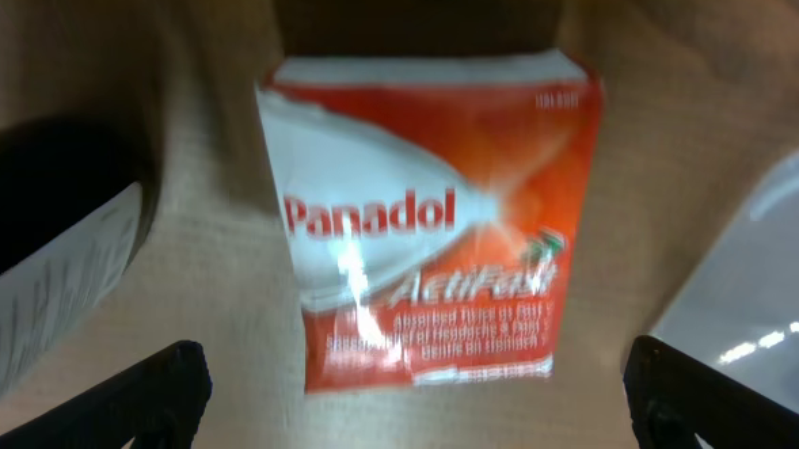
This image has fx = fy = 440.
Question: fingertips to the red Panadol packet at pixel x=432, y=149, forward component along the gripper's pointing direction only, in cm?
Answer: The red Panadol packet at pixel x=432, y=149 is 1.6 cm ahead.

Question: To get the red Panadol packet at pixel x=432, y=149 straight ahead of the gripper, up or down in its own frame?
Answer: To aim directly at the red Panadol packet at pixel x=432, y=149, the end effector must shift, in its own frame, up.

